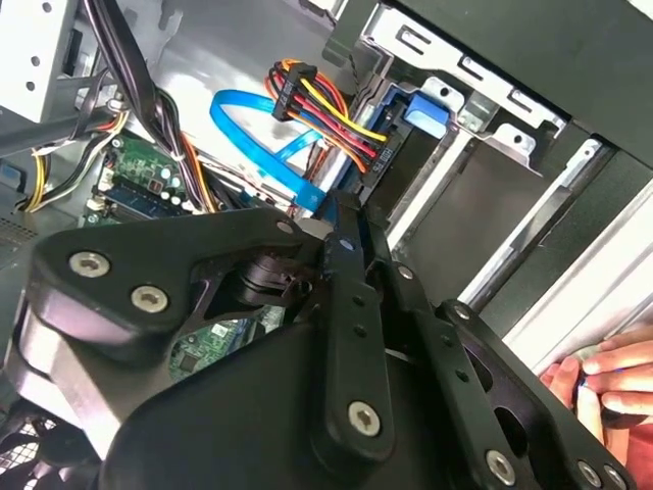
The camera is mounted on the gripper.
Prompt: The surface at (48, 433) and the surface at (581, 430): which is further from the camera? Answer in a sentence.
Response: From the camera's viewpoint, the farther of the surface at (48, 433) and the surface at (581, 430) is the surface at (48, 433).

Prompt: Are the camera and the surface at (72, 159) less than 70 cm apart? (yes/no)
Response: Yes

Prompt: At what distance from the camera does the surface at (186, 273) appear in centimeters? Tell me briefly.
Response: The camera depth at the surface at (186, 273) is 7.8 cm.

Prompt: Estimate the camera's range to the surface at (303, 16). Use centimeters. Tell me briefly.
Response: The depth of the surface at (303, 16) is 28.6 cm.

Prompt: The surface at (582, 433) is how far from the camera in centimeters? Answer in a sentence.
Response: The photo places the surface at (582, 433) at a depth of 8.7 cm.

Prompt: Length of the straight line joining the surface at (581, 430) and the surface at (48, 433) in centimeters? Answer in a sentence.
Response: The direct distance between the surface at (581, 430) and the surface at (48, 433) works out to 38.6 cm.

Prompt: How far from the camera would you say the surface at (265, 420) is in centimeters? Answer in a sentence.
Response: In this image, the depth of the surface at (265, 420) is roughly 6.3 cm.

